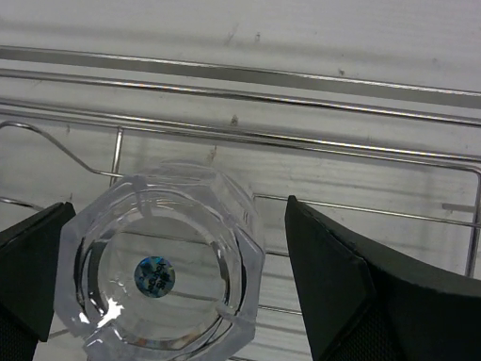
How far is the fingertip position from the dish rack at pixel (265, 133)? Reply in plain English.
Straight-line range from the fingertips to the dish rack at pixel (265, 133): 9.8 cm.
